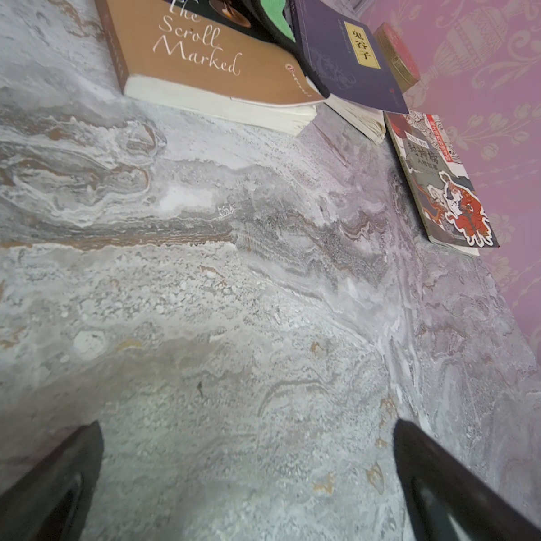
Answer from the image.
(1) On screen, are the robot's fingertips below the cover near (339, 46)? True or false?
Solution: true
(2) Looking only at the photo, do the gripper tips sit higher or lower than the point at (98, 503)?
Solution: higher
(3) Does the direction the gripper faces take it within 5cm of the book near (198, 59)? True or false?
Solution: false
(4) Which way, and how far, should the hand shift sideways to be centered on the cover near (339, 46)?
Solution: 11.0cm to the right
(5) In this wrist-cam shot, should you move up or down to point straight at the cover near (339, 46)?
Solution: up
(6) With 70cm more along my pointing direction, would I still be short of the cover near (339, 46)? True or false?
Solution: false
